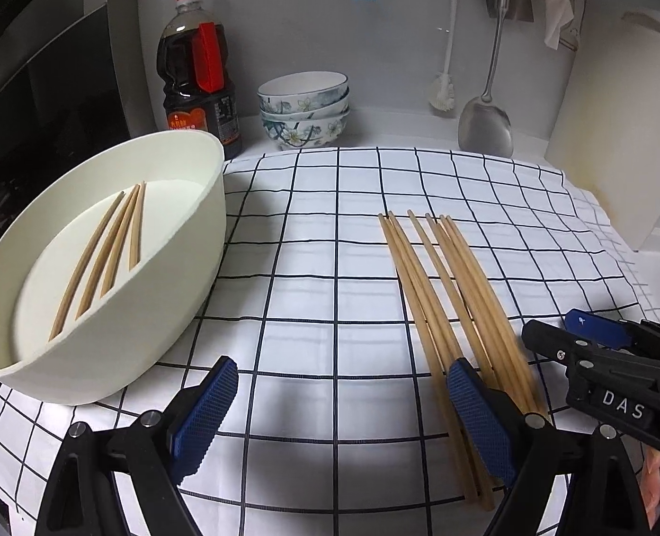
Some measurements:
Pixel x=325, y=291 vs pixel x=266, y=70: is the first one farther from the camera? Nope.
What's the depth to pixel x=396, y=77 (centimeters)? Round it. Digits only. 37
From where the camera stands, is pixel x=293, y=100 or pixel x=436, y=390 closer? pixel x=436, y=390
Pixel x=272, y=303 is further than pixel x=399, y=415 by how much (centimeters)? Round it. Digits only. 5
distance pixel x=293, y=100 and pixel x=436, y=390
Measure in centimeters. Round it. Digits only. 31
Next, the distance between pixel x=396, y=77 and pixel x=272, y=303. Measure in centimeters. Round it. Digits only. 38
